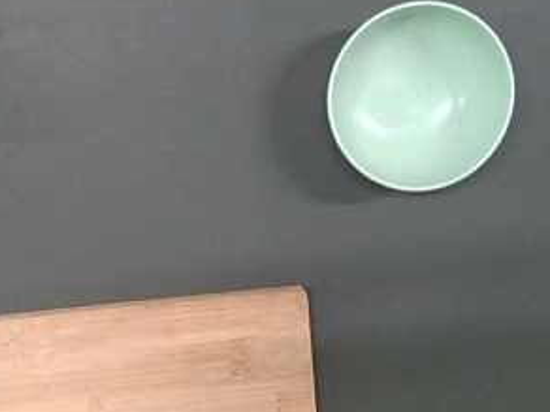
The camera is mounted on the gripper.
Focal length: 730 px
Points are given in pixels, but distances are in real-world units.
[request] How far apart, point to point, are pixel (x=294, y=409) and pixel (x=136, y=273)?
[reply] The distance of pixel (x=294, y=409) from pixel (x=136, y=273) is about 172 mm.
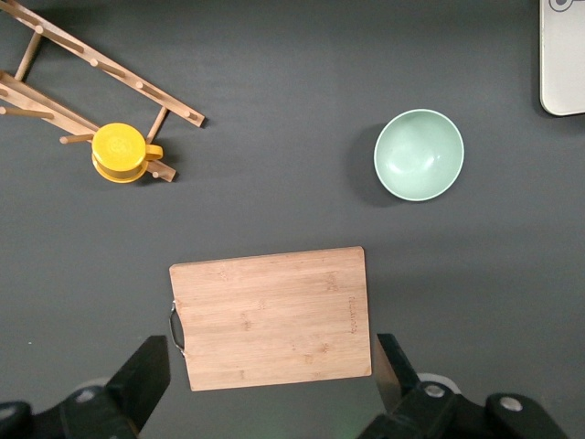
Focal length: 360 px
[request] How far apart, point to point, are pixel (x=280, y=92) and pixel (x=360, y=417)?
[reply] The distance of pixel (x=280, y=92) from pixel (x=360, y=417) is about 601 mm.
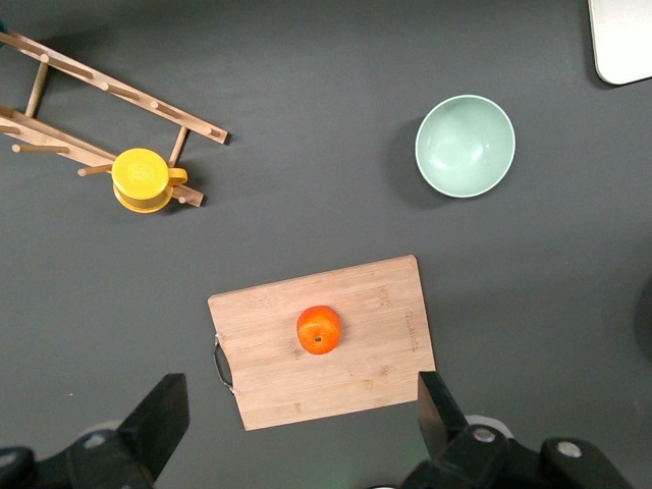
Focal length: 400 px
[request] How far apart, point to point, are pixel (x=581, y=133) and pixel (x=73, y=371)?
[reply] The distance of pixel (x=581, y=133) from pixel (x=73, y=371) is about 886 mm.
